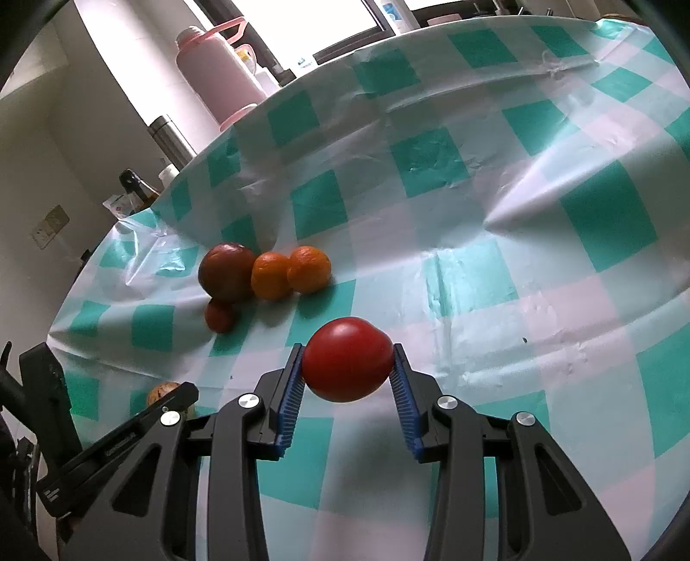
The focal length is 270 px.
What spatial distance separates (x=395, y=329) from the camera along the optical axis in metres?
0.159

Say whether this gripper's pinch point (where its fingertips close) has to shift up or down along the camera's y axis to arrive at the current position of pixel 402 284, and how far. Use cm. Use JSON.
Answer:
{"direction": "up", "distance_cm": 3.8}

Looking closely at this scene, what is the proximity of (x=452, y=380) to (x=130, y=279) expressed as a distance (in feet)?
1.247

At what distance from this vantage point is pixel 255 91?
42.2 cm

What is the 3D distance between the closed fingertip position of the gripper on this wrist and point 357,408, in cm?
3.1

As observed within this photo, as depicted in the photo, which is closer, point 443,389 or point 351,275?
point 443,389

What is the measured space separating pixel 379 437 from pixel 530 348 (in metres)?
0.088

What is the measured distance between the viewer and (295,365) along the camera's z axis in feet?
0.334

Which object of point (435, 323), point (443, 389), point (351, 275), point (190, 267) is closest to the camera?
point (443, 389)

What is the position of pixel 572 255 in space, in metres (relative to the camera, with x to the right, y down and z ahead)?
(0.138, -0.019, 0.118)

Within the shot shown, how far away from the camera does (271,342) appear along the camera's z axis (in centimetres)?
20.9

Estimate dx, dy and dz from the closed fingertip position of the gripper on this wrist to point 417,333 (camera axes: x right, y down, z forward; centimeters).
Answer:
(4.0, -0.9, 2.0)

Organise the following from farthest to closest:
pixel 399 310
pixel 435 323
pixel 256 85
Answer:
pixel 256 85 > pixel 399 310 > pixel 435 323

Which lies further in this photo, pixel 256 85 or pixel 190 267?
pixel 256 85

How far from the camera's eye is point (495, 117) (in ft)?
0.557

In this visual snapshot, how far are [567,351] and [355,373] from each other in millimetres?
104

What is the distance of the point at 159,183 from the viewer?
1.773 feet

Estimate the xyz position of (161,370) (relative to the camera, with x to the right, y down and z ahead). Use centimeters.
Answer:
(-21.7, 9.9, 24.6)

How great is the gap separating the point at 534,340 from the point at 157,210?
0.532 meters

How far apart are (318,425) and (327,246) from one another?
0.155m

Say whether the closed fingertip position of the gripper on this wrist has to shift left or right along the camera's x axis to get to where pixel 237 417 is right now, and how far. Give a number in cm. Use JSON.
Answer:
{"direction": "left", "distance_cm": 3.3}

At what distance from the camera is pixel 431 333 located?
145 mm

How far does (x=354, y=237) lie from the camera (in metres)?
0.229

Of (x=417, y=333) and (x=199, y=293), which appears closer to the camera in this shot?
(x=417, y=333)

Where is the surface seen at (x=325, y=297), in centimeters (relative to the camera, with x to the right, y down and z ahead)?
(-1.7, 0.9, 21.6)

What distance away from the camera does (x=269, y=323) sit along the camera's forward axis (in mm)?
231

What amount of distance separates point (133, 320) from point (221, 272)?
0.459 ft
